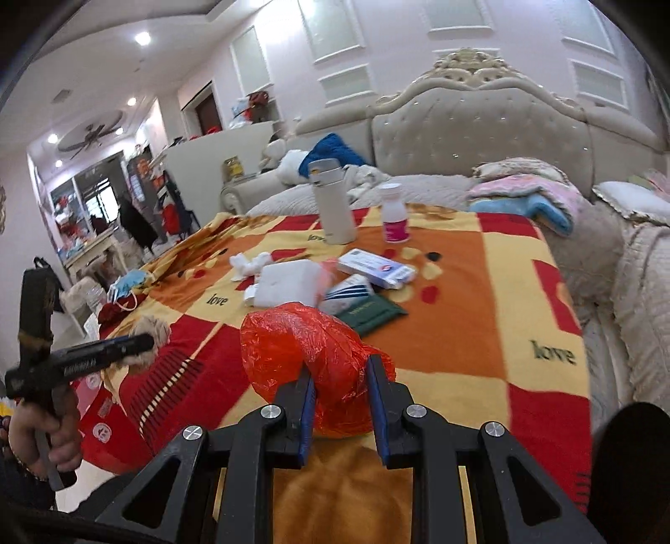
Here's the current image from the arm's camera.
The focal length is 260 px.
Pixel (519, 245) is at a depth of 363 mm.
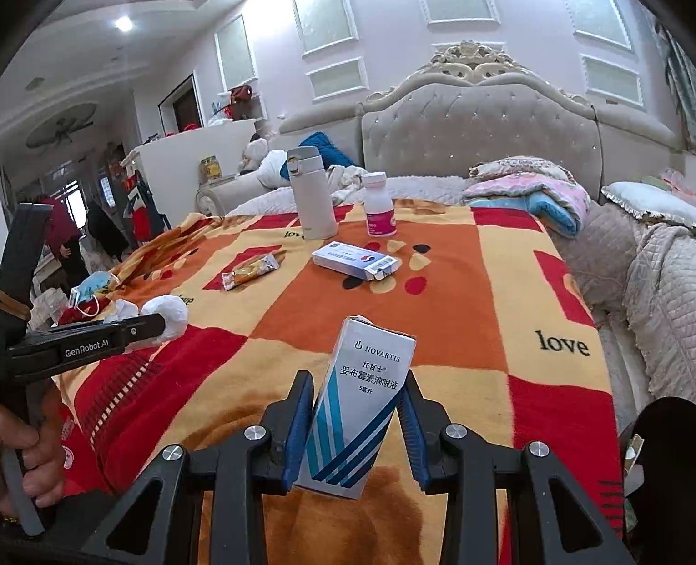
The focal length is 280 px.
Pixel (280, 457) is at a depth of 66 mm.
